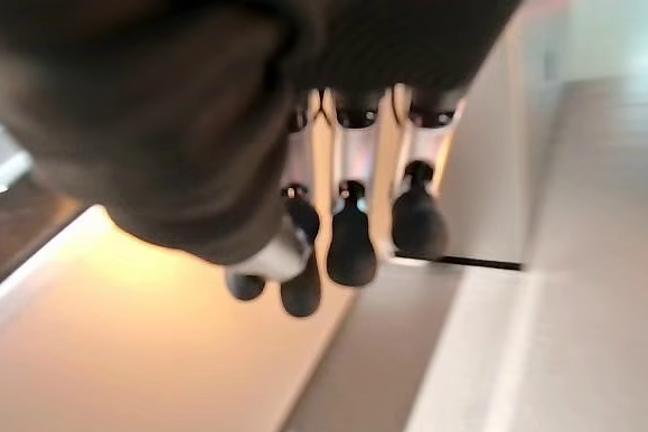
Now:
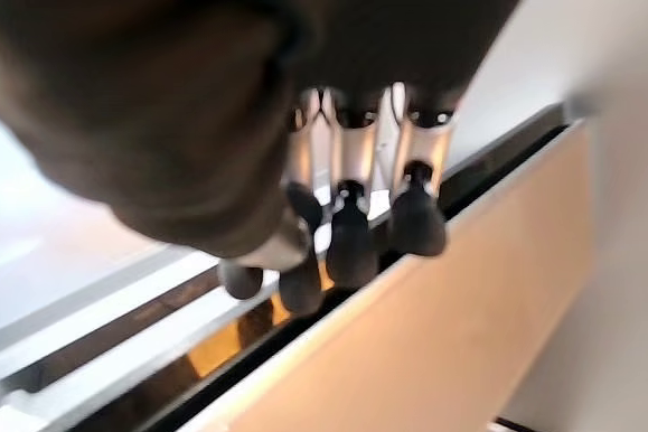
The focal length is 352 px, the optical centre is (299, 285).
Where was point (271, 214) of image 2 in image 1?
on the gripper
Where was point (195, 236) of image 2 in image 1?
on the gripper
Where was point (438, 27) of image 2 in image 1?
on the gripper
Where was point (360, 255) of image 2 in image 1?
on the gripper
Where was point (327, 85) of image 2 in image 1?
on the gripper
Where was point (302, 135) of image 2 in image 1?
on the gripper
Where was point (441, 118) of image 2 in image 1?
on the gripper
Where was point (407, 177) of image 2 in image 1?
on the gripper
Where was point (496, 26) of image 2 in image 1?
on the gripper
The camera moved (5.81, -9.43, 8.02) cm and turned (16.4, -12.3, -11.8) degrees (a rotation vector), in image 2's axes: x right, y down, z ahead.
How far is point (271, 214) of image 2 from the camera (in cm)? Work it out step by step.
Match in image 1: it moves with the camera, so can't triangulate
Depth ~ 7.9 cm
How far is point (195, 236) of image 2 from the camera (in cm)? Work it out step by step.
Match in image 1: it moves with the camera, so can't triangulate
Depth ~ 7.1 cm
